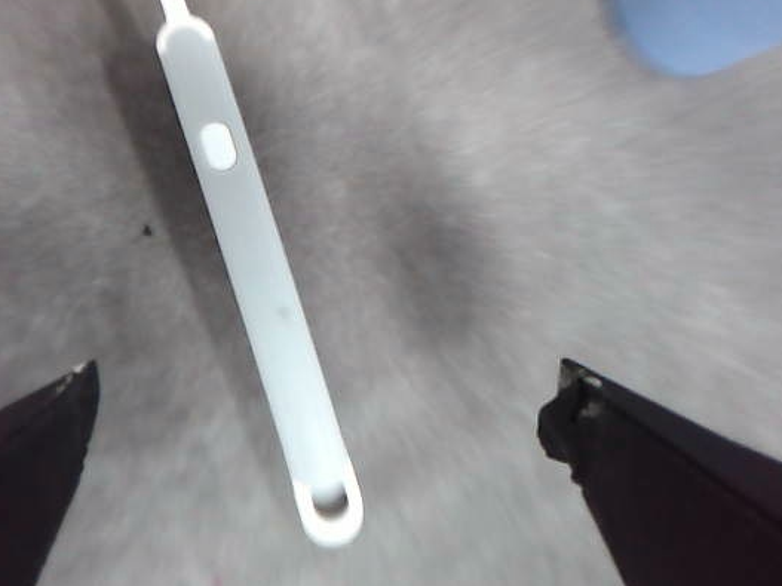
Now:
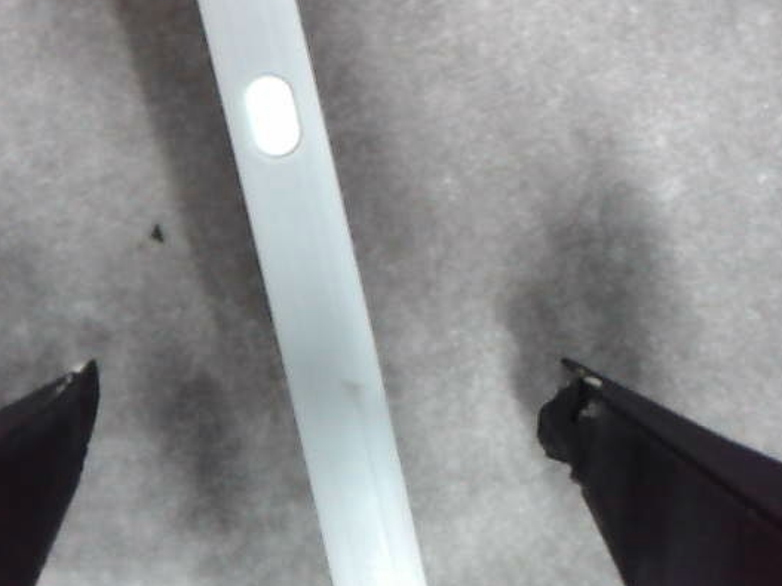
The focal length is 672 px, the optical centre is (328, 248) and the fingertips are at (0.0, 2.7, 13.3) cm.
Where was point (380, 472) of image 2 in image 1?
[305, 367]
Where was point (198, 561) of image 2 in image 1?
[190, 444]
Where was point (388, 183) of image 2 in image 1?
[298, 187]
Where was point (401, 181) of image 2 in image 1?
[306, 185]
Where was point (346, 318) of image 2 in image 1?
[275, 270]
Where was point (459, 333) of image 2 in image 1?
[352, 280]
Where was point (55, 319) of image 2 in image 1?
[83, 291]
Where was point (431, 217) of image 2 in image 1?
[327, 207]
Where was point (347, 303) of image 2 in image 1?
[276, 261]
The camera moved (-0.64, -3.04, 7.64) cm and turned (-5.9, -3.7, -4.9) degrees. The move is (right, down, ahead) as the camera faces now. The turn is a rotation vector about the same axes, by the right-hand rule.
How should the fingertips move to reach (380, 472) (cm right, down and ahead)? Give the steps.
Same point in image 1: (305, 367)
Lens distortion: small
Corrected for the turn = (305, 367) rotated by (5.9, 3.7, 4.9) degrees = (341, 296)
Parallax in y = 296 - 472 = -176 px
Pixels from centre = 296 - 248 = 48 px
Depth = (focal length * move down - pixels from centre * move ahead) / parallax = (672 * (-3.04) - 48 * 7.64) / (-176) = (-2042.88 - 366.72) / (-176) = -2409.6 / (-176) = 13.7 cm
Right of the camera = (x - centre x) * depth / focal length = (380 - 328) * 13.7 / 672 = 1.1 cm
Down from the camera = (y - centre y) * depth / focal length = (472 - 248) * 13.7 / 672 = 4.6 cm
Offset = (right, down, depth) - fingertips = (1.1, 4.6, 13.7) - (0.0, 2.7, 13.3) = (1.1, 1.9, 0.4) cm
Would closing now pinch that exact spot? no
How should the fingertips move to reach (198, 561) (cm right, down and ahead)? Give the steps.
Same point in image 1: (190, 444)
Lens distortion: small
Corrected for the turn = (190, 444) rotated by (5.9, 3.7, 4.9) degrees = (225, 359)
Parallax in y = 359 - 561 = -202 px
Pixels from centre = 359 - 248 = 111 px
Depth = (focal length * move down - pixels from centre * move ahead) / parallax = (672 * (-3.04) - 111 * 7.64) / (-202) = (-2042.88 - 848.04) / (-202) = -2890.92 / (-202) = 14.3 cm
Right of the camera = (x - centre x) * depth / focal length = (198 - 328) * 14.3 / 672 = -2.8 cm
Down from the camera = (y - centre y) * depth / focal length = (561 - 248) * 14.3 / 672 = 6.7 cm
Offset = (right, down, depth) - fingertips = (-2.8, 6.7, 14.3) - (0.0, 2.7, 13.3) = (-2.8, 4.0, 1.0) cm
Would closing now pinch that exact spot? no
